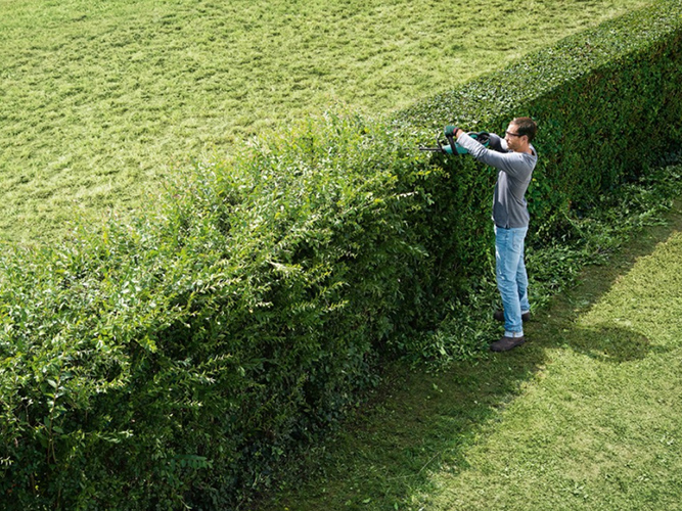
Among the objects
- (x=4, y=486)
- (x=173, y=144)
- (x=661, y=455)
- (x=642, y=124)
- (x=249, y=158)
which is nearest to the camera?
(x=4, y=486)

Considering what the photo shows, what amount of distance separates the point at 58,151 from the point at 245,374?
7863 millimetres

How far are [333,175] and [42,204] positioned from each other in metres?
5.82

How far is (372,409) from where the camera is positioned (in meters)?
6.14

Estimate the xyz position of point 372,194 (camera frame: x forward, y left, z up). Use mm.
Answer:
(5898, -253, 484)

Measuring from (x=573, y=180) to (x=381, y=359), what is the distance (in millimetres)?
3440

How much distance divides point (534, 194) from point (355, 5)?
9.82 meters

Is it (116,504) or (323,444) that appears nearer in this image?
(116,504)

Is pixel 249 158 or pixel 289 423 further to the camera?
pixel 249 158

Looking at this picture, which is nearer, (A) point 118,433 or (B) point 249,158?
(A) point 118,433

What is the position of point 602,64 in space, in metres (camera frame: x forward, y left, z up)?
(8.72, -3.10, 2.26)

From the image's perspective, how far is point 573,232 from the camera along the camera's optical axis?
27.6 ft

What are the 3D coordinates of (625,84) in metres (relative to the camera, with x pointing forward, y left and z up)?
(9.03, -3.49, 2.10)

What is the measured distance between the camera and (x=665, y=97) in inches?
382

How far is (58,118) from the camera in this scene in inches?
495

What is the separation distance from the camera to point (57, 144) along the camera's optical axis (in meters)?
11.7

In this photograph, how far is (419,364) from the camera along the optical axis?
21.8 ft

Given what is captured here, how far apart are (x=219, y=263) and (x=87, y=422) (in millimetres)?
1302

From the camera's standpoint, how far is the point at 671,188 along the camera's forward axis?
9171 mm

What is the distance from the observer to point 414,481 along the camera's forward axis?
5332mm

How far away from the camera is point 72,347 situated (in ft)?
13.3

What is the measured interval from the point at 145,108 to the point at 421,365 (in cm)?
797

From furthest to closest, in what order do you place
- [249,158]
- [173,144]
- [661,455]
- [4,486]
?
[173,144]
[249,158]
[661,455]
[4,486]
